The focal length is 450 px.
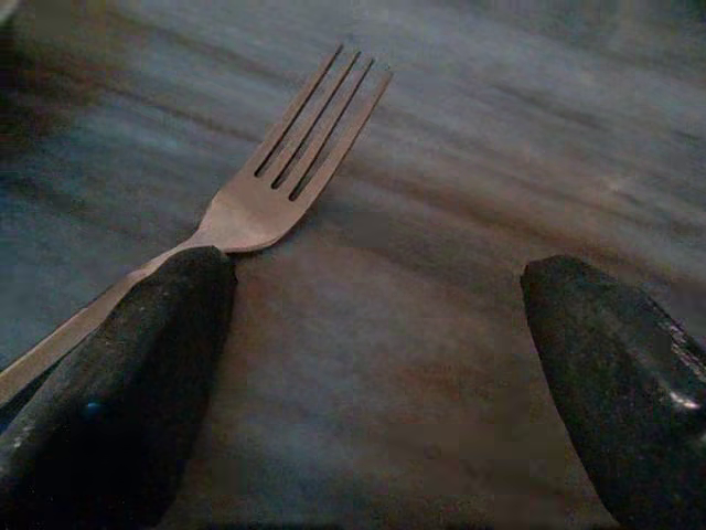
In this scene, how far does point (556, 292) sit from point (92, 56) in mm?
145

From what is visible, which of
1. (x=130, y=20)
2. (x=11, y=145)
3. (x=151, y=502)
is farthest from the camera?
(x=130, y=20)

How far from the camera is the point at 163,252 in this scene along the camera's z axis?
10.1 centimetres

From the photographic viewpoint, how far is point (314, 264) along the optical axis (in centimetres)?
10.2

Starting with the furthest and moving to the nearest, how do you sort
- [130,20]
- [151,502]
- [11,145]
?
[130,20] → [11,145] → [151,502]

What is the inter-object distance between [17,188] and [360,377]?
93 mm

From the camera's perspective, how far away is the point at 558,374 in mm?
80

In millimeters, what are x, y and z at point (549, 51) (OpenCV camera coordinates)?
(82, -87, 185)

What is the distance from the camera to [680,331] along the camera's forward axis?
6.5 cm

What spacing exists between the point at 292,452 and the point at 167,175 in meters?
0.076

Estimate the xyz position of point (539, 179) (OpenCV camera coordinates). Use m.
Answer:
(0.058, -0.025, 0.139)

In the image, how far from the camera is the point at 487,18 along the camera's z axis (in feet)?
0.635

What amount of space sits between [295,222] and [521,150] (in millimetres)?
84

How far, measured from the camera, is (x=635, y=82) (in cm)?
18.1

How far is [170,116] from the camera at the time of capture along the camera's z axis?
12.8 cm

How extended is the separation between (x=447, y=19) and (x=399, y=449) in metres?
0.173

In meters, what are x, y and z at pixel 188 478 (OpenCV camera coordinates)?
(-0.029, 0.038, 0.078)

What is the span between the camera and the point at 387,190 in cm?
12.2

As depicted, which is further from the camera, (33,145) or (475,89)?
(475,89)

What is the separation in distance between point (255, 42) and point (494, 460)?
146 mm

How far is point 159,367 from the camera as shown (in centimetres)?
6.4

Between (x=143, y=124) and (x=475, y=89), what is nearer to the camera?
(x=143, y=124)

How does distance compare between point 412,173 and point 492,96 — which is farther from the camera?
point 492,96
